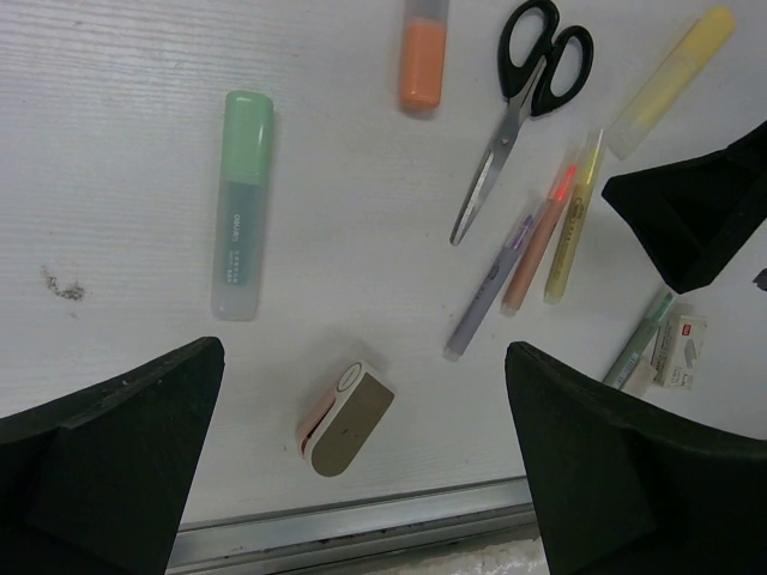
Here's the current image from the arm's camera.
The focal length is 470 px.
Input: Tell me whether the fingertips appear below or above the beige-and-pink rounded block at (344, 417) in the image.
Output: Above.
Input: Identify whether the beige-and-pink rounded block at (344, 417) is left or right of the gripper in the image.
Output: Left.
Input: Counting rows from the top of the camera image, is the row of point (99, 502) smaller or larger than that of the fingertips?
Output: Larger.
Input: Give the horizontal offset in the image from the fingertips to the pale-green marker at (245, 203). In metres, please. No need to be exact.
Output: Left by 0.06 metres.
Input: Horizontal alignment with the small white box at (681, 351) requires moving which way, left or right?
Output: Right.
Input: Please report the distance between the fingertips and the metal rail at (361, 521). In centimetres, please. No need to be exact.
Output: 21 centimetres.
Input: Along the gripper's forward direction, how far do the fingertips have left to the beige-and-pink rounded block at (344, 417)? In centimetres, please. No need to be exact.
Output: 3 centimetres.
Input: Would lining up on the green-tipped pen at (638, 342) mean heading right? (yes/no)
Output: Yes.
